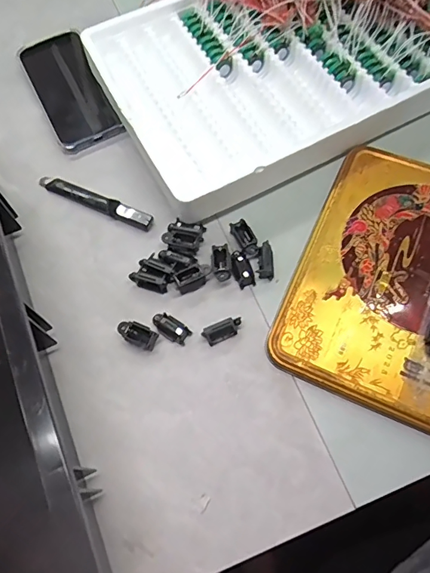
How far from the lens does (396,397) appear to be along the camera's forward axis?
344 mm

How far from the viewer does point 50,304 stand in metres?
0.41

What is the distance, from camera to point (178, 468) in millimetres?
350

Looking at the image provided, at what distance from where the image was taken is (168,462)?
35.1cm

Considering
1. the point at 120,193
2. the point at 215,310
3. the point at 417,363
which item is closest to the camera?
the point at 417,363

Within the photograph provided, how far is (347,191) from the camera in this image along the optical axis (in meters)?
0.42

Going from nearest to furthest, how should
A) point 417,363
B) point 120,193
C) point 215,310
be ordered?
point 417,363, point 215,310, point 120,193

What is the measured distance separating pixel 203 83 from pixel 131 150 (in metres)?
0.10

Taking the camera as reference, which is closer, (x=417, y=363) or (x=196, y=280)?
(x=417, y=363)

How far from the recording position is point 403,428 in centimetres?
35.4

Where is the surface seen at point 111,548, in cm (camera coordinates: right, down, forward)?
(-7.6, 19.3, 32.8)

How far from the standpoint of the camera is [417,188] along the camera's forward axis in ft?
1.36

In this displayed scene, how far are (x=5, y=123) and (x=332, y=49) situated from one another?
0.37 meters

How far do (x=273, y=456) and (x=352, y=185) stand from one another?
0.26 metres

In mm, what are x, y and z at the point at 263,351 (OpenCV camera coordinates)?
(42, 56, 381)

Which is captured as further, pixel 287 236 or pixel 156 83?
pixel 156 83

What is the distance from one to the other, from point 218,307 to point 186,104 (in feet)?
0.70

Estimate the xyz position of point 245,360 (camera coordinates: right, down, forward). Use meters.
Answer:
(0.026, 0.064, 0.381)

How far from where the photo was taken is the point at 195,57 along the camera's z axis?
0.48m

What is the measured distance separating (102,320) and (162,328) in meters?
0.06

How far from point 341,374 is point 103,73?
1.227ft

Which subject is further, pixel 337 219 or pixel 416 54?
pixel 416 54

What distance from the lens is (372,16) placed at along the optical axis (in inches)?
18.84
